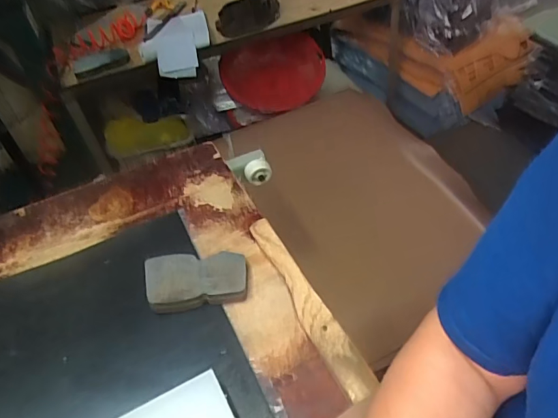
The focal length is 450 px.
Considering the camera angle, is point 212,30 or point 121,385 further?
point 212,30

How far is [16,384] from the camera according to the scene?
480 mm

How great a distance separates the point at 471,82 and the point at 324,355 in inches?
68.44

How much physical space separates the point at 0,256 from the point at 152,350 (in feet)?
0.971

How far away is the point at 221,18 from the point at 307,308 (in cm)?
122.6

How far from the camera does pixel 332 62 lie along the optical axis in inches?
86.06

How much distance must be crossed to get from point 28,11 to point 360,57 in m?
1.437

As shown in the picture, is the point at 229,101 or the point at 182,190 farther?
the point at 229,101

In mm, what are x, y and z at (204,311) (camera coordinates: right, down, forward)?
(-88, 120, 531)

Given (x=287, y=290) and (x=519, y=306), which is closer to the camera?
(x=519, y=306)

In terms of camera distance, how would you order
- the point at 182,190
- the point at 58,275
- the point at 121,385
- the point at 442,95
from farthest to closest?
the point at 442,95 → the point at 182,190 → the point at 58,275 → the point at 121,385

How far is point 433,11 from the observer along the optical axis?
1.866m

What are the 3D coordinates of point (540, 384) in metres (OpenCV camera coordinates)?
(0.144, 0.097, 0.246)

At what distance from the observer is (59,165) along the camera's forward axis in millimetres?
1648

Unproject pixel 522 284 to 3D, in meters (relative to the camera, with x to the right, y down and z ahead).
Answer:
(0.149, 0.047, 0.274)

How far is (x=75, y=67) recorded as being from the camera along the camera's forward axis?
1.514 m

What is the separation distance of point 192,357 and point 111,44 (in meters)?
1.366

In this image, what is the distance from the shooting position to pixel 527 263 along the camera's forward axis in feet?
0.884

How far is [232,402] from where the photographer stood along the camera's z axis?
1.445ft

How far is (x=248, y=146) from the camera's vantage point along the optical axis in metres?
1.502

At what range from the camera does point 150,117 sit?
1781 mm

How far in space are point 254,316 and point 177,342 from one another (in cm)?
9.0

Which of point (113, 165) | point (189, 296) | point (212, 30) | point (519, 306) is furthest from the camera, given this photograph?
point (113, 165)
